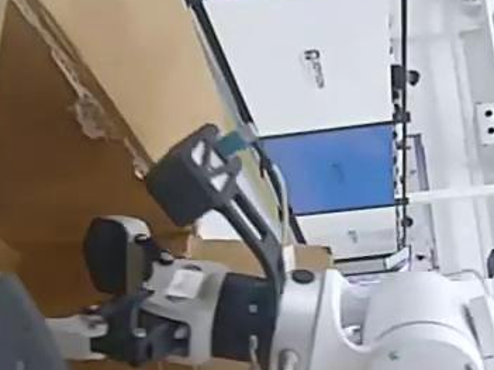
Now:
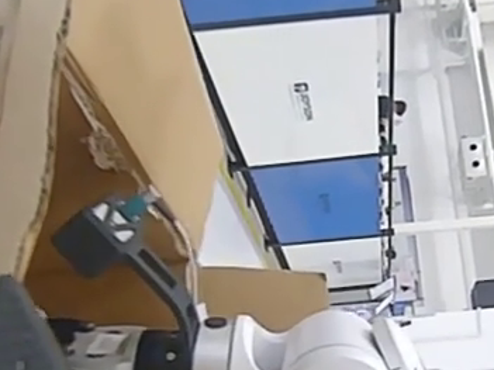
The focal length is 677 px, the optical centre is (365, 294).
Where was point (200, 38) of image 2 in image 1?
[208, 4]
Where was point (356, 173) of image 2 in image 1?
[370, 142]
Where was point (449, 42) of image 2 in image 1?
[464, 6]
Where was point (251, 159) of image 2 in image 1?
[261, 129]
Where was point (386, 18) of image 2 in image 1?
out of view
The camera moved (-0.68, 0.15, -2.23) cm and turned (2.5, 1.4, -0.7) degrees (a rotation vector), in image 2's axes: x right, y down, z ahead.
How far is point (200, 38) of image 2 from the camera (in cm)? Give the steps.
Same point in image 1: (208, 4)
Lens distortion: small
Without the rotation = (208, 4) rotated by (-2.5, -1.4, 0.7) degrees = (197, 35)
Disparity in x = 197 − 200 = -3 px, too small to triangulate
Estimated depth ≈ 330.8 cm
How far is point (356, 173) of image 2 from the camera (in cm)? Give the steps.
Same point in image 1: (370, 142)
Lens distortion: small
Without the rotation = (370, 142) rotated by (-2.5, -1.4, 0.7) degrees = (355, 173)
Disparity in x = 355 − 356 = -1 px, too small to triangulate
Estimated depth ≈ 440.9 cm
